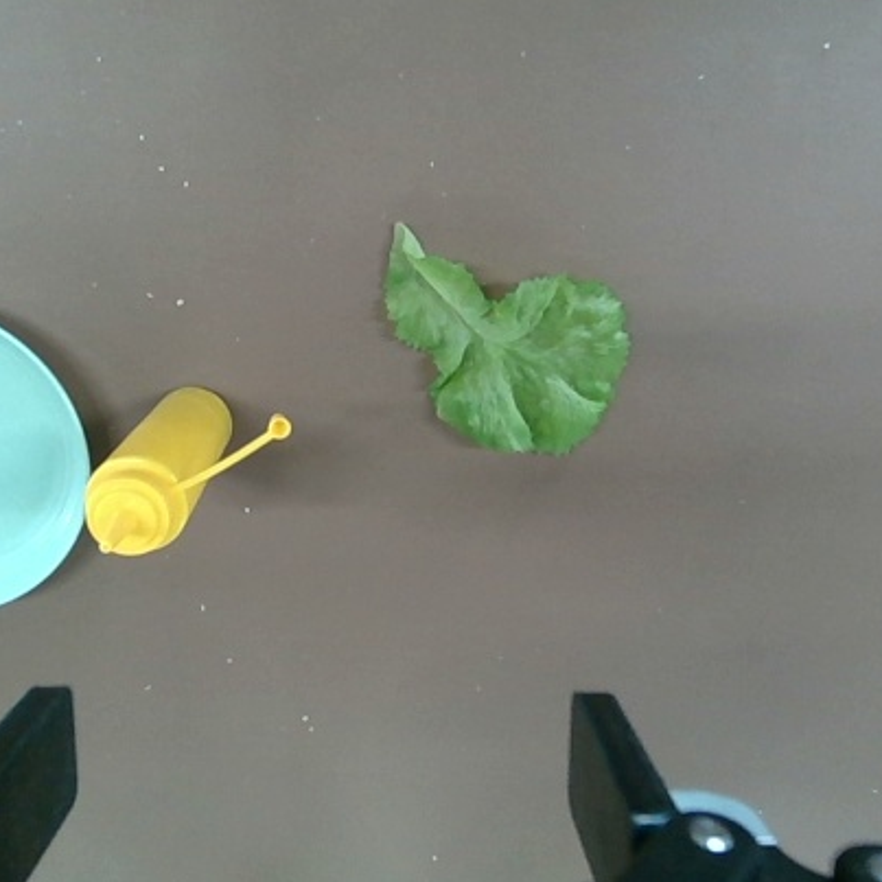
Operator: For a vector drawn from the leaf to the yellow squeeze bottle seen at (145, 489) in image coordinates, does its horizontal component point right or left?
Robot: left
Operator: In a mirror-image copy of this photo, is the yellow squeeze bottle seen at (145, 489) to the right or left of the leaf?
Robot: right
